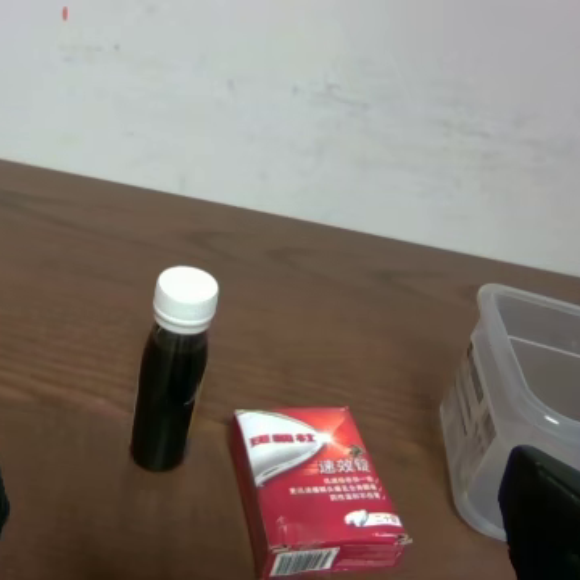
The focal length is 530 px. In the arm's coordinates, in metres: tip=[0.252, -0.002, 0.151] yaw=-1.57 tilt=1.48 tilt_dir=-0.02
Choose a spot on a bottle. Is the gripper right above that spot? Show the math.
Bottle: at (174, 361)
Spot straight below the gripper: below the picture
Error right in the picture ≈ -0.013 m
Error up in the picture ≈ 0.131 m
Picture right, in the arm's axes = (cos(yaw), sin(yaw)) = (cos(-1.57), sin(-1.57)) = (0.001, -1.000)
Picture up, in the arm's axes = (-sin(yaw), cos(yaw)) = (1.000, 0.001)
Move = error right × picture right + error up × picture up = -0.013 × (0.001, -1.000) + 0.131 × (1.000, 0.001) = (0.131, 0.013) m
New position = tip + move = (0.252, -0.002) + (0.131, 0.013) = (0.383, 0.011) m
Length of the move = √(0.131² + 0.013²) = 0.132 m
Lined up (within 0.02 m)? 0.132 ≥ 0.02, so no
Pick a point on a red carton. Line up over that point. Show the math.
Red carton: at (324, 524)
Spot straight below the gripper: below the picture
Error right in the picture ≈ 0.069 m
Error up in the picture ≈ 0.087 m
Picture right, in the arm's axes = (cos(yaw), sin(yaw)) = (cos(-1.57), sin(-1.57)) = (0.001, -1.000)
Picture up, in the arm's axes = (-sin(yaw), cos(yaw)) = (1.000, 0.001)
Move = error right × picture right + error up × picture up = 0.069 × (0.001, -1.000) + 0.087 × (1.000, 0.001) = (0.087, -0.069) m
New position = tip + move = (0.252, -0.002) + (0.087, -0.069) = (0.339, -0.071) m
Length of the move = √(0.087² + (-0.069)²) = 0.111 m
Already lined up (within 0.02 m)? 0.111 ≥ 0.02, so no
